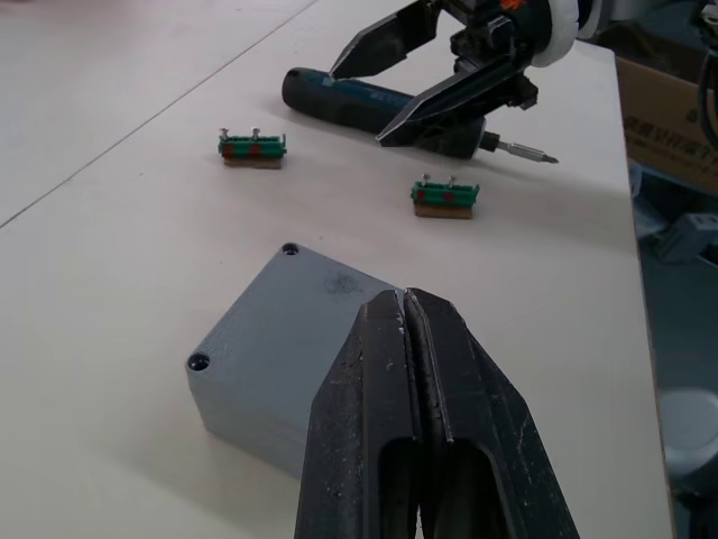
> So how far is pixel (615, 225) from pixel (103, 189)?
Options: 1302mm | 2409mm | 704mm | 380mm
380mm
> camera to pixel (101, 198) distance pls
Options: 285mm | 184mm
285mm
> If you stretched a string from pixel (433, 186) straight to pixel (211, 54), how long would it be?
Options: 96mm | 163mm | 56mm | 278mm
278mm
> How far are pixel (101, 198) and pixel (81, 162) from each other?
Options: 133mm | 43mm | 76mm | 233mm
43mm
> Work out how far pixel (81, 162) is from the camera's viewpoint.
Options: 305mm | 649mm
305mm
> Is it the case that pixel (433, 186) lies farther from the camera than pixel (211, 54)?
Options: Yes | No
No
